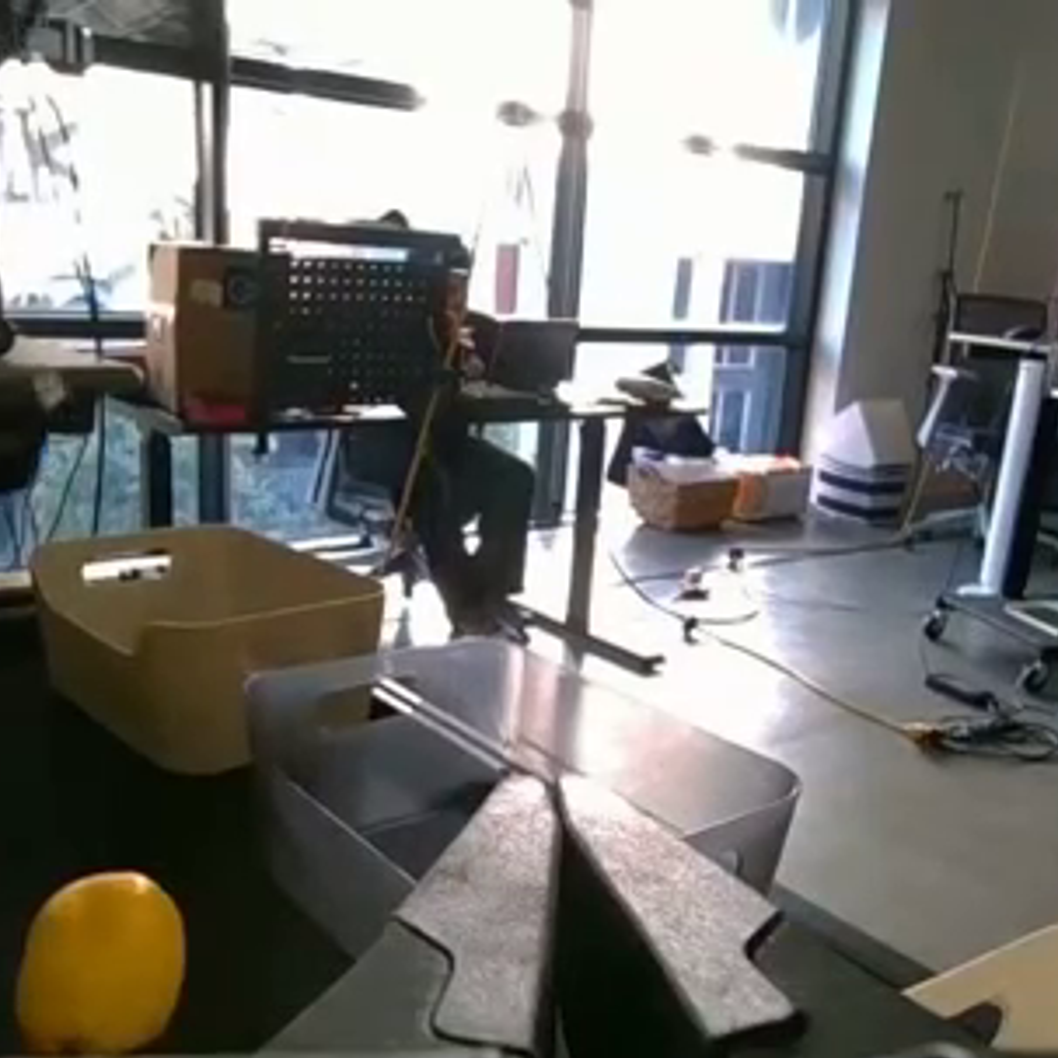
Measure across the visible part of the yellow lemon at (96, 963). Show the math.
Real span ~ 4.9 cm
Edges: (22, 963), (183, 963)
Span in pixels = 183 - 22 = 161 px
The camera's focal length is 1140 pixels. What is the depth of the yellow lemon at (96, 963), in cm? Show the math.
Distance = focal length * real span / span in pixels = 1140 * 4.9 / 161 = 34.7 cm
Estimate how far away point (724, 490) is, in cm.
469.4
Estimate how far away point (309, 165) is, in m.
3.341
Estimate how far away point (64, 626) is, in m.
0.607
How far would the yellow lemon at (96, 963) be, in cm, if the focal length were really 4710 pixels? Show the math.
Distance = focal length * real span / span in pixels = 4710 * 4.9 / 161 = 143.3 cm
